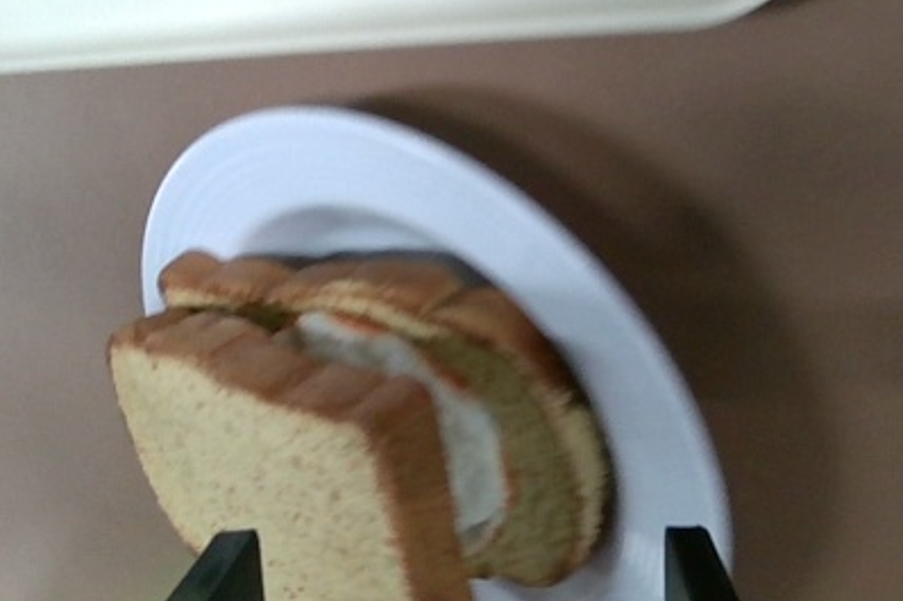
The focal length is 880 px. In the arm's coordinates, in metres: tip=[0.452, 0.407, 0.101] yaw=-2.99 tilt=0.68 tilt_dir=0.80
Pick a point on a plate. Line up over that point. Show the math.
Plate: pixel (638, 377)
Spot straight below the gripper: (628, 362)
Gap right in the image: about 0.003 m
Gap up in the image: about -0.003 m
Image right, in the arm's axes = (cos(yaw), sin(yaw)) = (cos(-2.99), sin(-2.99)) = (-0.989, -0.151)
Image up, in the arm's axes = (-sin(yaw), cos(yaw)) = (0.151, -0.989)
Move = gap right * image right + gap up * image up = 0.003 * (-0.989, -0.151) + (-0.003) * (0.151, -0.989) = (-0.003, 0.003) m
Target = tip + move = (0.452, 0.407) + (-0.003, 0.003) = (0.449, 0.410) m
Length of the move = sqrt((-0.003)^2 + 0.003^2) = 0.004 m
Already lined up (within 0.02 m)? 0.004 < 0.02, so yes
